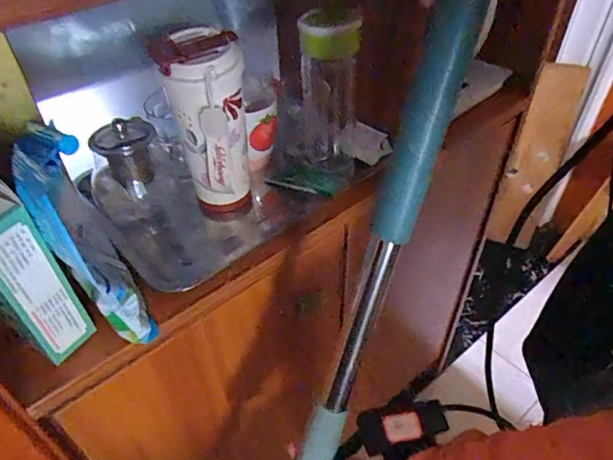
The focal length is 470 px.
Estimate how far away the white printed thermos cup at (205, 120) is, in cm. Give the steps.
Edge pixels: (183, 27), (243, 207)
True size ≈ 21.6 cm
Size in the image = sqrt((243 - 183)^2 + (207 - 27)^2) = 190 px
Distance = focal length * true size / size in the image = 470 * 21.6 / 190 = 53.4 cm
